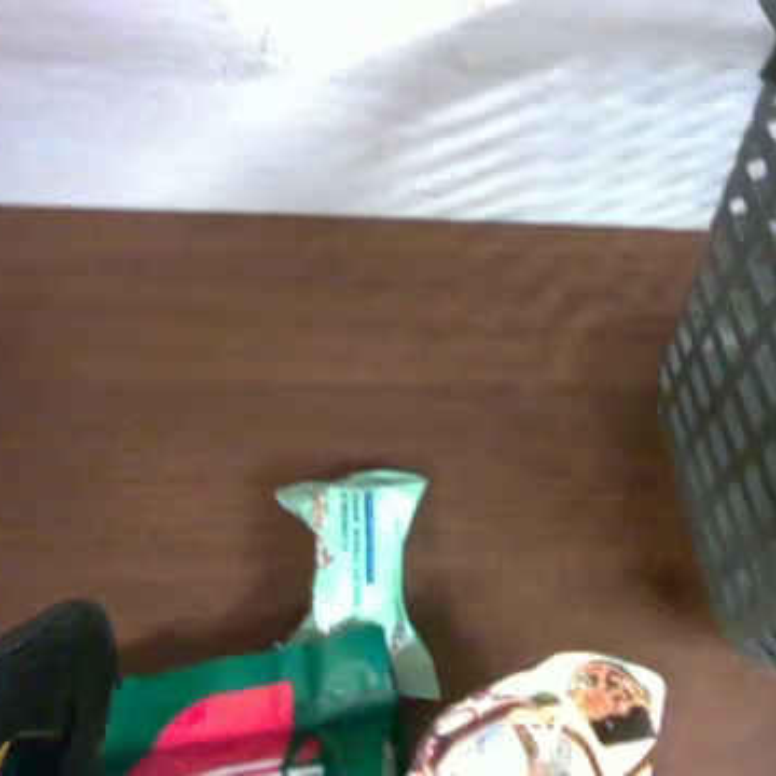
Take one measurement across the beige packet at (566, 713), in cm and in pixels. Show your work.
Real size ≈ 9.6 cm
Endpoints: (442, 713), (662, 713)
Size in pixels = 662 − 442 = 220 px
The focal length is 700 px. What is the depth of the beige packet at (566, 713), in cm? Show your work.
Distance = focal length × real size / size in pixels = 700 × 9.6 / 220 = 30.5 cm
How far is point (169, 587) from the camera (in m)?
0.38
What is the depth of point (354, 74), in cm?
43.6
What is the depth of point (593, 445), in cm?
45.6
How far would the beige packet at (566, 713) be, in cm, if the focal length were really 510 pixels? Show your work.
Distance = focal length × real size / size in pixels = 510 × 9.6 / 220 = 22.3 cm
